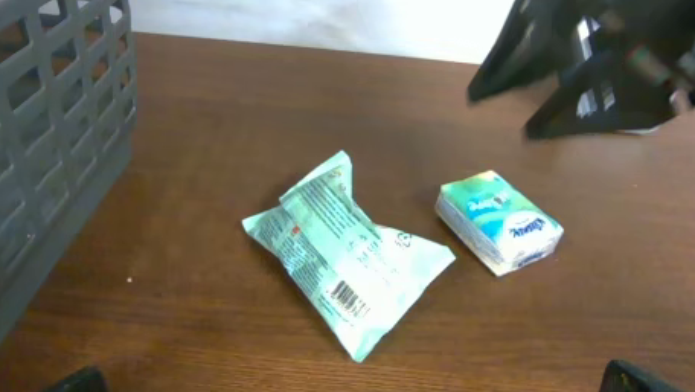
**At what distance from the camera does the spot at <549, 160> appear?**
Roughly 0.446 m from the viewpoint.

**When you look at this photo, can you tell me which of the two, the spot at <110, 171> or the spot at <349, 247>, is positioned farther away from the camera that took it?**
My answer is the spot at <110, 171>.

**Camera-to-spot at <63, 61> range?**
0.284 m.

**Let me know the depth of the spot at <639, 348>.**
That's 0.288 m.

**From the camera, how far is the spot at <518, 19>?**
Looks like 0.277 m.

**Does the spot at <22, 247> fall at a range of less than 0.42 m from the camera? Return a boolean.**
true

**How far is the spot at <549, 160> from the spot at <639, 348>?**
Around 0.201 m, point to point.

